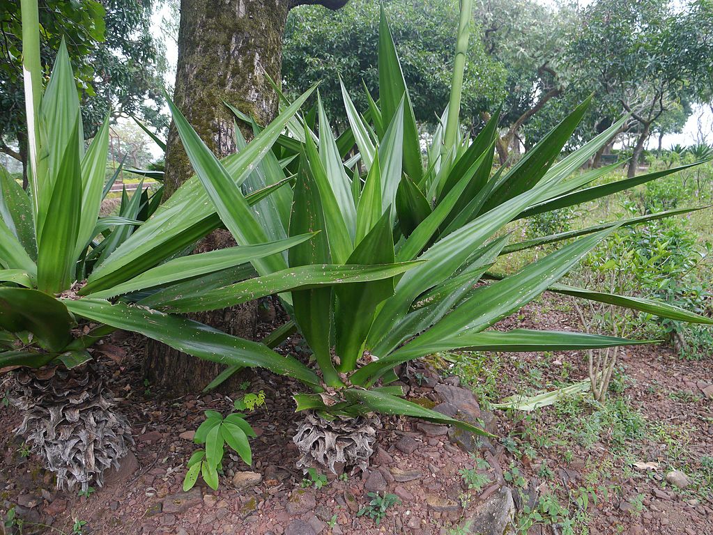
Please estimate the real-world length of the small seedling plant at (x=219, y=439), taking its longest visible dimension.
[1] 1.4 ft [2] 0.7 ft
1
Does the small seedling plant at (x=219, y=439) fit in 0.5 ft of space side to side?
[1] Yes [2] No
2
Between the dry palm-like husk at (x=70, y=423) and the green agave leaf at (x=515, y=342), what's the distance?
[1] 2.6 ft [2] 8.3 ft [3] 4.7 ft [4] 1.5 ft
3
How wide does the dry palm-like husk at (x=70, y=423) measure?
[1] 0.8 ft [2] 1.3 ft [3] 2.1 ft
2
